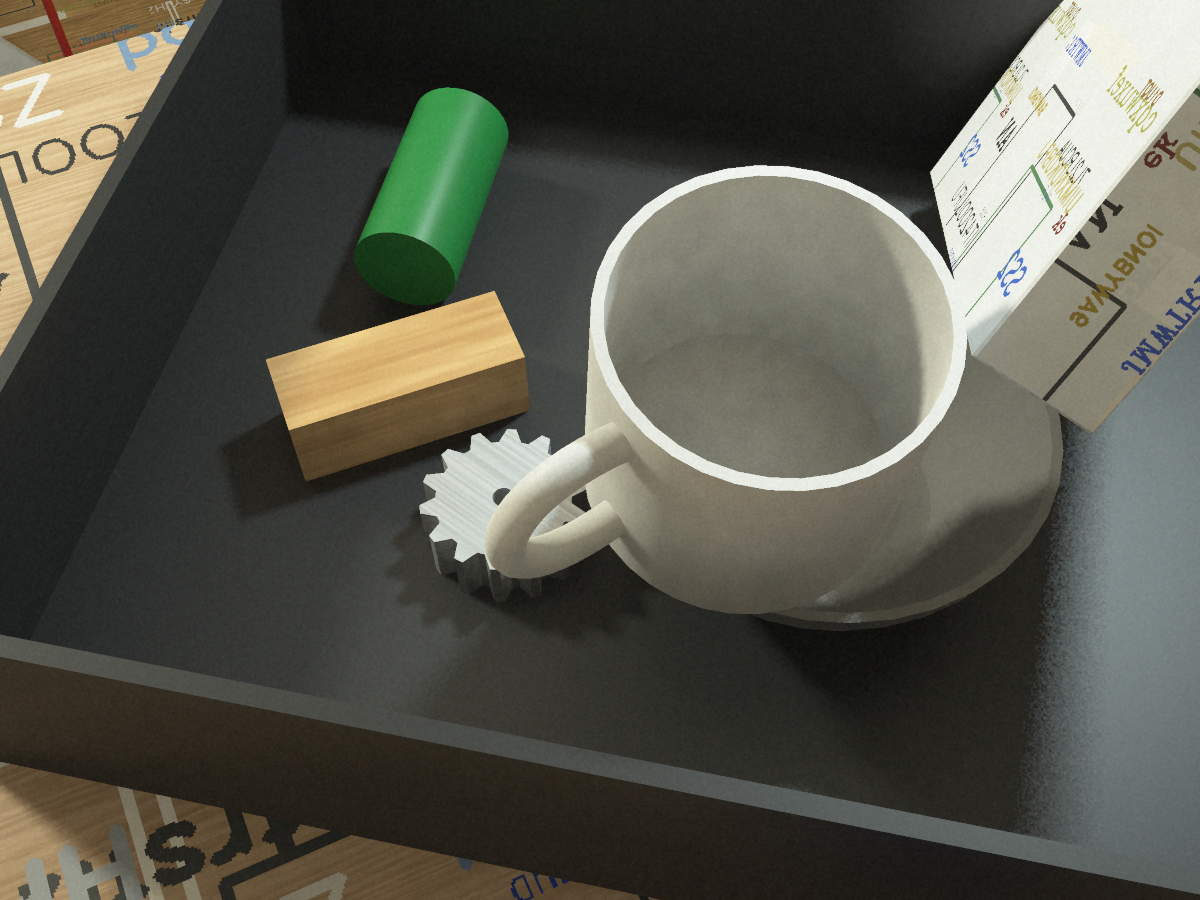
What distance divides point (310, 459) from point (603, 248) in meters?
0.13

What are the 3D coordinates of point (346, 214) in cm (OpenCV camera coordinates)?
(-9.2, -8.5, 53.7)

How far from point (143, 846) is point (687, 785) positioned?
0.16m

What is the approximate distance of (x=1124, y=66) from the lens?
0.38 metres

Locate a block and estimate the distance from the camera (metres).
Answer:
[400,384], 0.457 metres

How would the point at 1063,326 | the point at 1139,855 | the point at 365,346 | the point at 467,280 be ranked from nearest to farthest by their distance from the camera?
the point at 1063,326 < the point at 1139,855 < the point at 365,346 < the point at 467,280

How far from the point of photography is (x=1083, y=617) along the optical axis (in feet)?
1.43

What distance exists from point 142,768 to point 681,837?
14.9 cm

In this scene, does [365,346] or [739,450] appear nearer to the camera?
[739,450]

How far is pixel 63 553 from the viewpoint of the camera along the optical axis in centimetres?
45.1

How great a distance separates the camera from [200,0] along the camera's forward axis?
1.98 metres

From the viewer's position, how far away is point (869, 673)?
16.80 inches

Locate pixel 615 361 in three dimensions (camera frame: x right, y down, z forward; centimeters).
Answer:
(0.4, -2.3, 39.4)

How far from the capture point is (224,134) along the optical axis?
515 mm

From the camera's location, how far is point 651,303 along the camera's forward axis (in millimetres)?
389

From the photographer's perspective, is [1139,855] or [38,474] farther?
[38,474]

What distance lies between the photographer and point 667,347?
1.373 feet

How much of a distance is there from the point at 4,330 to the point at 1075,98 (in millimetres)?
356
